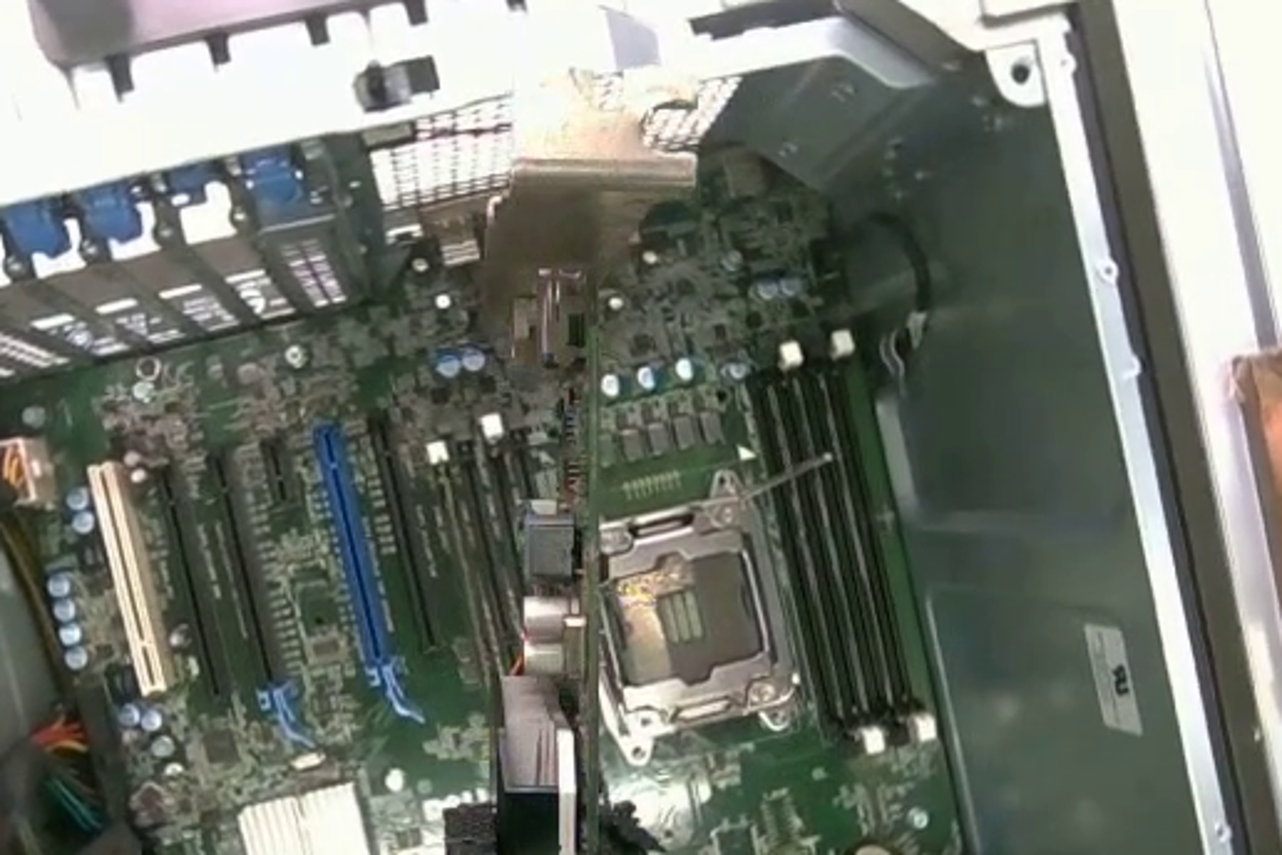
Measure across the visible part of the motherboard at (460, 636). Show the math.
Real span ~ 30.8 cm
Edge pixels: (109, 728), (893, 525)
Span in pixels = sqrt((893 - 109)**2 + (728 - 525)**2) = 810 px
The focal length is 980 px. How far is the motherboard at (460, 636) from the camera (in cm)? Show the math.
Depth = focal length * real span / span in pixels = 980 * 30.8 / 810 = 37.3 cm
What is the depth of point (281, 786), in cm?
36.9
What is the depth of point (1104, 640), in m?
0.26
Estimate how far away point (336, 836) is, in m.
0.36
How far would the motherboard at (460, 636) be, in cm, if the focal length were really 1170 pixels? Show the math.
Depth = focal length * real span / span in pixels = 1170 * 30.8 / 810 = 44.5 cm
